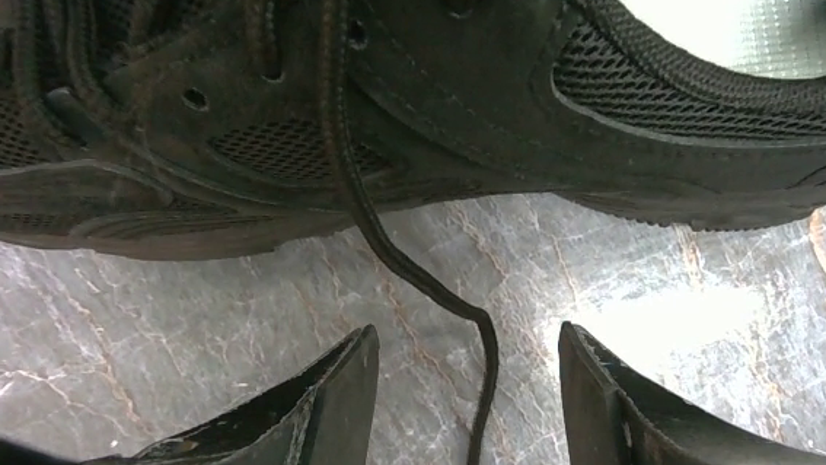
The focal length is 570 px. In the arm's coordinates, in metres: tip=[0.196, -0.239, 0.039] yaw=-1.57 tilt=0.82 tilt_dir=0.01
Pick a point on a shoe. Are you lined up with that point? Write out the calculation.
Shoe: pixel (230, 85)
Where the gripper would land if lowered vertically: (470, 322)
Gap right in the picture ≈ -0.033 m
Gap up in the picture ≈ 0.050 m
Picture right, in the arm's axes = (cos(yaw), sin(yaw)) = (cos(-1.57), sin(-1.57)) = (0.001, -1.000)
Picture up, in the arm's axes = (-sin(yaw), cos(yaw)) = (1.000, 0.001)
Move = gap right * picture right + gap up * picture up = -0.033 * (0.001, -1.000) + 0.050 * (1.000, 0.001) = (0.050, 0.033) m
New position = tip + move = (0.196, -0.239) + (0.050, 0.033) = (0.246, -0.206) m
Length of the move = sqrt(0.050^2 + 0.033^2) = 0.060 m
Lined up (within 0.02 m)? 0.060 >= 0.02, so no
